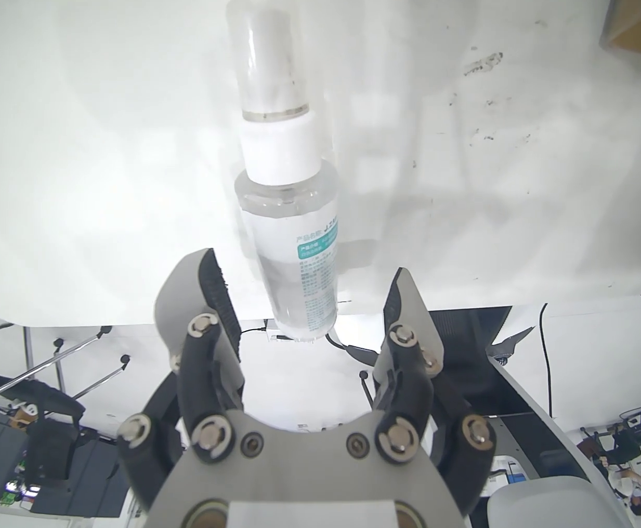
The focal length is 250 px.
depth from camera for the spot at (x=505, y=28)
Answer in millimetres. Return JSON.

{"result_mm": 76}

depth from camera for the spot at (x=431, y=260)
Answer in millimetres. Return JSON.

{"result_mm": 151}

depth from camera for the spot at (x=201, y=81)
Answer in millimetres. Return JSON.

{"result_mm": 87}

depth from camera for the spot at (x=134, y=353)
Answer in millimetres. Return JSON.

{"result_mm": 1555}

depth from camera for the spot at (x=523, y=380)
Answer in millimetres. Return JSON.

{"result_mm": 1821}

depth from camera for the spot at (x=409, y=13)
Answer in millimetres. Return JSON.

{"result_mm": 74}

